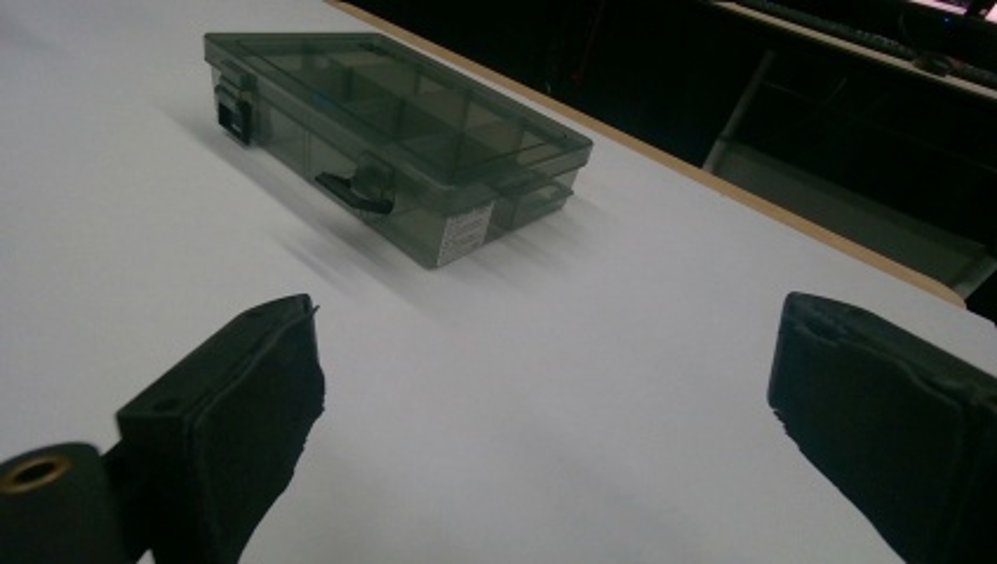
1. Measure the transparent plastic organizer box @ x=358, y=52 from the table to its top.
It's 4.8 cm tall.
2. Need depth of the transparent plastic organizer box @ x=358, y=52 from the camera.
Roughly 34.2 cm.
